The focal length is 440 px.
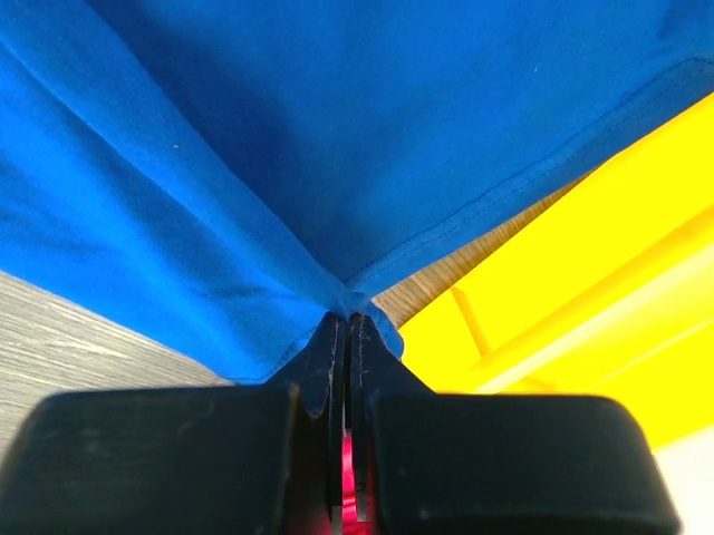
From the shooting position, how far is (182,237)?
15.8cm

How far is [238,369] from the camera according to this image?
8.52 inches

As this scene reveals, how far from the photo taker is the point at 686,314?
0.304 meters

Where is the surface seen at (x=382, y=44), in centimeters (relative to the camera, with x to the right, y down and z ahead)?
(0.7, -6.7, 12.9)

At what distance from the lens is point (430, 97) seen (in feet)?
0.477

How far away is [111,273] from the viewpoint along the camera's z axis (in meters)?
0.168

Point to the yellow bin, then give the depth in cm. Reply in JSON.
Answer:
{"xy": [580, 301], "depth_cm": 15.8}

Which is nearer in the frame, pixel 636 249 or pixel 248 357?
pixel 636 249

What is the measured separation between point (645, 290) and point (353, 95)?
4.60 inches

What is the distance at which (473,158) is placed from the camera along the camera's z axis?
0.549ft

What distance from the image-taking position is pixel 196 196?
133 millimetres

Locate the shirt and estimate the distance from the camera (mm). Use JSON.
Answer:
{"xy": [278, 146], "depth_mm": 147}

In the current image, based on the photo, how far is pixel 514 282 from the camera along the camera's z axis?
0.614ft

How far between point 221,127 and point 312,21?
0.043 metres

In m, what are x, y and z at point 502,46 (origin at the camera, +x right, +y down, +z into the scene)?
(0.046, -0.070, 0.137)

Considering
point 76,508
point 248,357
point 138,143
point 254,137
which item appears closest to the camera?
point 76,508

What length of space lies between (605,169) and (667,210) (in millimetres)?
36

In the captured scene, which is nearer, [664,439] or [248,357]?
[248,357]

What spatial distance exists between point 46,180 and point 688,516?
438mm
